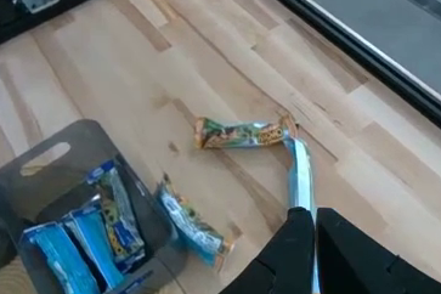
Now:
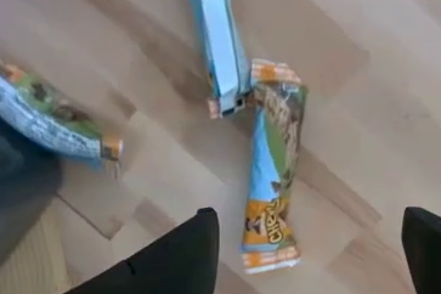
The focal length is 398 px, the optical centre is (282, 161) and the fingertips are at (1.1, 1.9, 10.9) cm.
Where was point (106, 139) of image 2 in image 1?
[225, 240]
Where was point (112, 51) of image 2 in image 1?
[238, 201]
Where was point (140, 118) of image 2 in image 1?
[243, 239]
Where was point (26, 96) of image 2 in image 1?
[185, 212]
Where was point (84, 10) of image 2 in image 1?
[229, 179]
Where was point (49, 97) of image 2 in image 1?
[196, 217]
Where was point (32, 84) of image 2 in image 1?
[189, 208]
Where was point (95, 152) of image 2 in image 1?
[215, 247]
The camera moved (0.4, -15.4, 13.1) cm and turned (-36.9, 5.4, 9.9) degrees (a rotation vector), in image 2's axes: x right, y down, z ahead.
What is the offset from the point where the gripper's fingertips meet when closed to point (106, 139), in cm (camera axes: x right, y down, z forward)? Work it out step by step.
Same point in image 1: (225, 240)
Lens distortion: small
Corrected for the turn = (225, 240) rotated by (36.9, -5.4, -9.9) degrees = (170, -16)
Parallax in y = -16 - 139 = -155 px
Pixels from centre = -16 - 161 = -177 px
Depth = (focal length × move down - pixels from centre × move ahead) / parallax = (398 × (-15.4) - (-177) × 13.1) / (-155) = (-6129.2 - (-2318.7)) / (-155) = -3810.5 / (-155) = 24.6 cm
Right of the camera = (x - centre x) × depth / focal length = (106 - 282) × 24.6 / 398 = -10.9 cm
Down from the camera = (y - centre y) × depth / focal length = (139 - 161) × 24.6 / 398 = -1.4 cm
Offset = (right, down, depth) - fingertips = (-10.9, -1.4, 24.6) - (1.1, 1.9, 10.9) = (-12.0, -3.3, 13.7) cm
Would closing now pinch that exact spot? no
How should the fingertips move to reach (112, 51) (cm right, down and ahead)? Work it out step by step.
Same point in image 1: (238, 201)
Lens distortion: small
Corrected for the turn = (238, 201) rotated by (36.9, -5.4, -9.9) degrees = (172, -67)
Parallax in y = -67 - 51 = -118 px
Pixels from centre = -67 - 161 = -228 px
Depth = (focal length × move down - pixels from centre × move ahead) / parallax = (398 × (-15.4) - (-228) × 13.1) / (-118) = (-6129.2 - (-2986.8)) / (-118) = -3142.4 / (-118) = 26.6 cm
Right of the camera = (x - centre x) × depth / focal length = (112 - 282) × 26.6 / 398 = -11.4 cm
Down from the camera = (y - centre y) × depth / focal length = (51 - 161) × 26.6 / 398 = -7.4 cm
Offset = (right, down, depth) - fingertips = (-11.4, -7.4, 26.6) - (1.1, 1.9, 10.9) = (-12.5, -9.3, 15.7) cm
Would closing now pinch that exact spot? no
